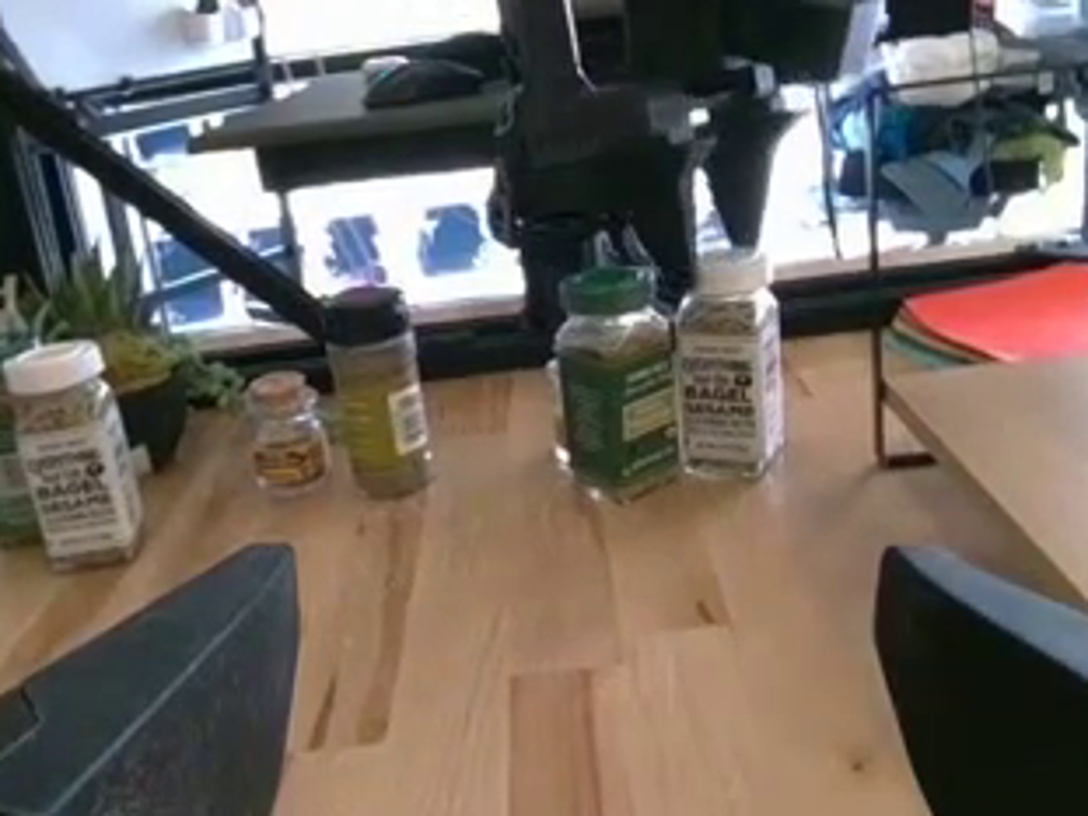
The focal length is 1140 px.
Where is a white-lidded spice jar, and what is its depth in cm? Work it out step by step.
Pixel: (71, 446)
Endpoints: (46, 349), (104, 562)
Span in pixels = √((104 − 46)² + (562 − 349)²) = 221 px
Real span ≈ 11.0 cm
Distance = focal length × real span ÷ span in pixels = 1140 × 11.0 ÷ 221 = 56.7 cm
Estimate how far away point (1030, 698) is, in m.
0.081
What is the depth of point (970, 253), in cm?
79.8
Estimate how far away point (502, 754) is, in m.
0.387
